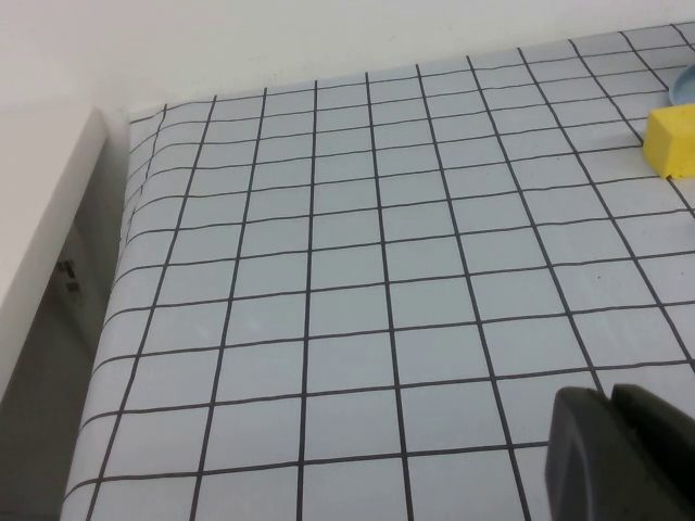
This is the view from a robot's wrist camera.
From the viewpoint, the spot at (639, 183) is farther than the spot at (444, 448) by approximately 14.0cm.
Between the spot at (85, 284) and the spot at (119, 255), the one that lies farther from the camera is the spot at (85, 284).
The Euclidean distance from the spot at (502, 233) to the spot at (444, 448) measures 16.5cm.
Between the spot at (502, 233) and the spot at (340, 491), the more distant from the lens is the spot at (502, 233).
